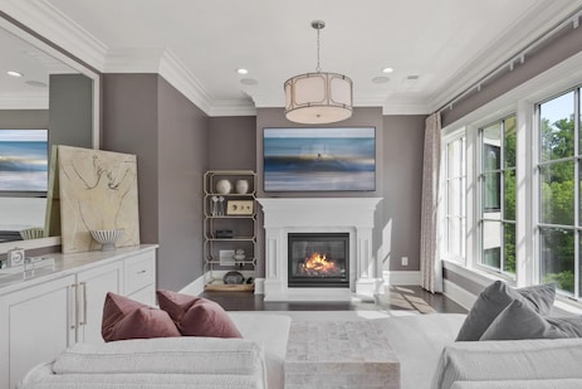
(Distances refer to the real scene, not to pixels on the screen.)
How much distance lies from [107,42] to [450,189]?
4.56 metres

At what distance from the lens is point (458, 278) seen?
4451mm

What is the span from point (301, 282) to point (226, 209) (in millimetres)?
1546

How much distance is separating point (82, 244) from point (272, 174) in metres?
2.52

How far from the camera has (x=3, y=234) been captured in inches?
103

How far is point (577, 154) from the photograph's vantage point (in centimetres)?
268

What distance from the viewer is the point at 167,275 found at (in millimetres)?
4002

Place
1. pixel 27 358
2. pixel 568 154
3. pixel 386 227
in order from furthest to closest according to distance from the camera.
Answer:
1. pixel 386 227
2. pixel 568 154
3. pixel 27 358

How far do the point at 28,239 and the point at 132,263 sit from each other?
2.47 feet

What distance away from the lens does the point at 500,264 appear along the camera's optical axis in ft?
12.2

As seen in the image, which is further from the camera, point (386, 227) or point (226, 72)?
point (386, 227)

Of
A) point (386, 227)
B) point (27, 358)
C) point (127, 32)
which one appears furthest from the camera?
point (386, 227)

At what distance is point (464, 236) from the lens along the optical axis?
466cm

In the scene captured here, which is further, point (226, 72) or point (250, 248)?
point (250, 248)

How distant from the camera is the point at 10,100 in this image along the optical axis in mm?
2712

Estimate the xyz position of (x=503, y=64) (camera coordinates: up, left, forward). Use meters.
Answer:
(1.23, -2.03, 3.38)

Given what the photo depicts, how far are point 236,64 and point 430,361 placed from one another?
11.4 feet

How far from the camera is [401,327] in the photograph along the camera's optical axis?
213 cm

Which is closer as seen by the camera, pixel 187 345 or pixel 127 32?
pixel 187 345

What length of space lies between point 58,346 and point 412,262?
14.7ft

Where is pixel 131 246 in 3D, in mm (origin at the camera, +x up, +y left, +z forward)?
(-502, 1531, 3501)

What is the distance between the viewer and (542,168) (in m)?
3.11

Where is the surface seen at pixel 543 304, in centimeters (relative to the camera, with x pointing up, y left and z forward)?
(-50, -115, 157)
